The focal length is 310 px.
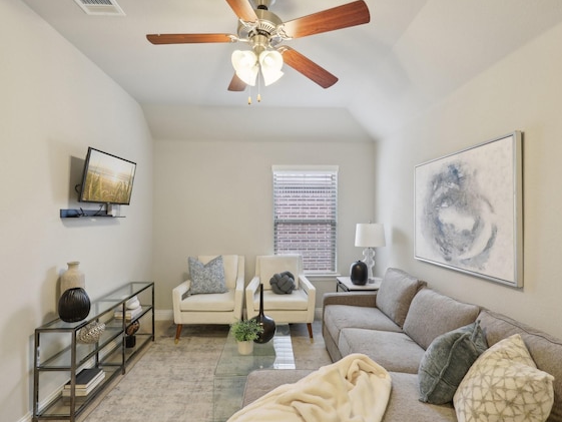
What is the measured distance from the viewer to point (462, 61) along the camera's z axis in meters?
2.26

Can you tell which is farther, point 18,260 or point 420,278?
point 420,278

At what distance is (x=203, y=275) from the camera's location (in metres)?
3.91

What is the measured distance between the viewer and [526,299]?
6.12ft

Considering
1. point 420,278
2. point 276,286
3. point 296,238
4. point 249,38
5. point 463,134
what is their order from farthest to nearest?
point 296,238 → point 276,286 → point 420,278 → point 463,134 → point 249,38

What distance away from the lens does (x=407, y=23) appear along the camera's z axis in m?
2.28

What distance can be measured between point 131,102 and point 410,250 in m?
3.69

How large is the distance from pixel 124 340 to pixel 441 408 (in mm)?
2748

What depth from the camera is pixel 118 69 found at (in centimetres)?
305

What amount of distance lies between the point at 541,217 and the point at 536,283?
0.39 m

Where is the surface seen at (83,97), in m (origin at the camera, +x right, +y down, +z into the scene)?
(-1.78, -1.02, 2.78)

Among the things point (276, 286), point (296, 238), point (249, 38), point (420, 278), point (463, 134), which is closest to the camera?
point (249, 38)

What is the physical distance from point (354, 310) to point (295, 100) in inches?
100

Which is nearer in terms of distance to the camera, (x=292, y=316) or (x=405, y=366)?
(x=405, y=366)

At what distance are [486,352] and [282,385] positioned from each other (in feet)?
3.50

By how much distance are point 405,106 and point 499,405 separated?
277 centimetres

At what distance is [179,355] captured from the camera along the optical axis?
3243 mm

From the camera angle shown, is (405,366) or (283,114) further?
(283,114)

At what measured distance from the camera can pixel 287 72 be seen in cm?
308

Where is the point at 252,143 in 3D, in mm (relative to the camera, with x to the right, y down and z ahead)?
(-413, -987, 4534)

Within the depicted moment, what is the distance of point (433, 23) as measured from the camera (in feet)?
7.06

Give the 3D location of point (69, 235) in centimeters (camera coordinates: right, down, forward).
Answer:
(-177, 20, 258)

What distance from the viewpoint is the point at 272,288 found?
3.89 m
